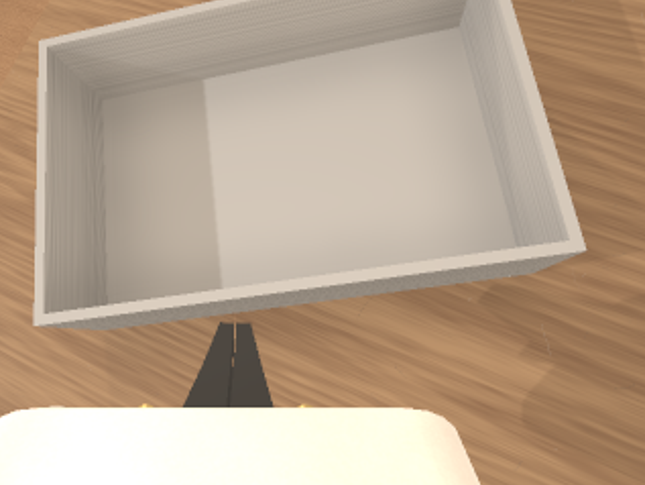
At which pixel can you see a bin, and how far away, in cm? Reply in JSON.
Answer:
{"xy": [296, 149], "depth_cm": 26.4}

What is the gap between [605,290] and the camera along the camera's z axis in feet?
0.801

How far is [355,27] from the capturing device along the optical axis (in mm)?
255

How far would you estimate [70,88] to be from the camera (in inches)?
9.51

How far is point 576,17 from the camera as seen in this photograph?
271mm

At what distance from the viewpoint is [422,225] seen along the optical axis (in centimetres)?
25.2

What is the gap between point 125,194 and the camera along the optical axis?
0.872 feet

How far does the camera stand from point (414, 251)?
0.250 m
